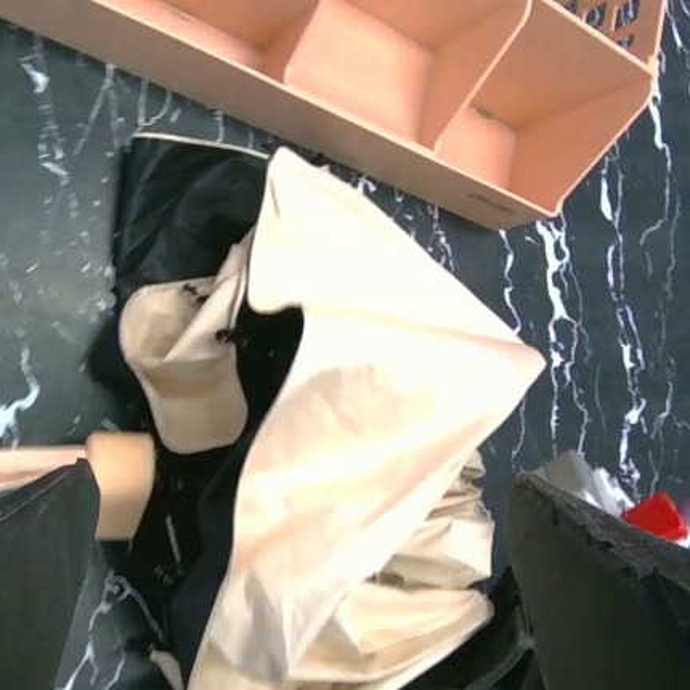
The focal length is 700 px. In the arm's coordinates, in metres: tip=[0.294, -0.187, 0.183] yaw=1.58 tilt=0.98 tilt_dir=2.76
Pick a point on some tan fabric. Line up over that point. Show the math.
Tan fabric: pixel (340, 552)
Where the gripper would land: (133, 437)
Error right in the picture ≈ 0.044 m
Error up in the picture ≈ -0.032 m
Picture right, in the arm's axes = (cos(yaw), sin(yaw)) = (cos(1.58), sin(1.58)) = (-0.009, 1.000)
Picture up, in the arm's axes = (-sin(yaw), cos(yaw)) = (-1.000, -0.009)
Move = error right × picture right + error up × picture up = 0.044 × (-0.009, 1.000) + (-0.032) × (-1.000, -0.009) = (0.032, 0.044) m
Goal = tip + move = (0.294, -0.187) + (0.032, 0.044) = (0.326, -0.143) m
Distance to move = √(0.032² + 0.044²) = 0.054 m
Lined up to begin with (within 0.02 m)? 0.054 ≥ 0.02, so no
